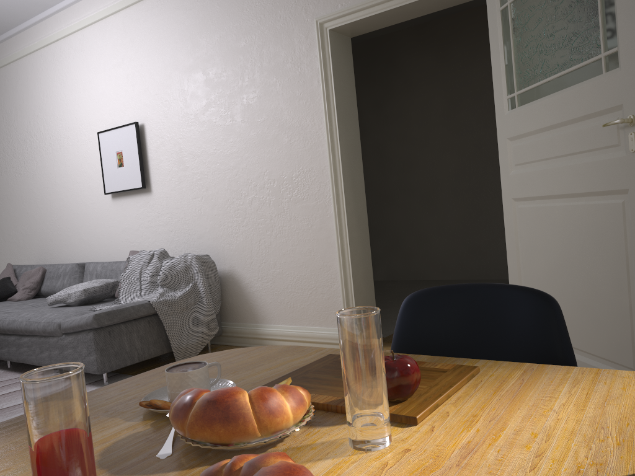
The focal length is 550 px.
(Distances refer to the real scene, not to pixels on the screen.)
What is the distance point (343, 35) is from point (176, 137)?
1678 mm

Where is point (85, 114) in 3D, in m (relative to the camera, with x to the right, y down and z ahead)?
(-2.42, -1.18, 5.23)

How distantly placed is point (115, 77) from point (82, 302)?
2.05 metres

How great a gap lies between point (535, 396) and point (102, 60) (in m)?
5.28

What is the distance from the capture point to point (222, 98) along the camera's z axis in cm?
421

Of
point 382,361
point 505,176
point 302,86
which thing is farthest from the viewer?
point 302,86

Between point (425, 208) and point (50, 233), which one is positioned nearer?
point (50, 233)

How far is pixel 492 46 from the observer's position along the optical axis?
2945 millimetres

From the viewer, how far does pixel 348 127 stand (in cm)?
374

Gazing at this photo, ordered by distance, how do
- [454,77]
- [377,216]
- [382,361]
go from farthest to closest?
1. [377,216]
2. [454,77]
3. [382,361]

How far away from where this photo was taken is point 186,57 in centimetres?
438

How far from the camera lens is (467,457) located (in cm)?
53

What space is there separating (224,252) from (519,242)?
93.3 inches

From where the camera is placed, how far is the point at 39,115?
18.7 ft

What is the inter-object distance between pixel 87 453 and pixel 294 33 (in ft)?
12.1

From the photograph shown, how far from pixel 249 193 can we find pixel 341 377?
347cm

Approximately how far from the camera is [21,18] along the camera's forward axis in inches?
216

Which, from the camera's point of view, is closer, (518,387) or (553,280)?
(518,387)

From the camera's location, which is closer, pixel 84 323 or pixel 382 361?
pixel 382 361

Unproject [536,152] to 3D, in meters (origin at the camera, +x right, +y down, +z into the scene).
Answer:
(0.95, -0.42, 2.65)

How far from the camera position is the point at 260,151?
13.3ft

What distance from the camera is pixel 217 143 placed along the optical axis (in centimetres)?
429

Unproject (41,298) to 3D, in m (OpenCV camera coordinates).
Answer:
(-2.79, 0.56, 5.16)
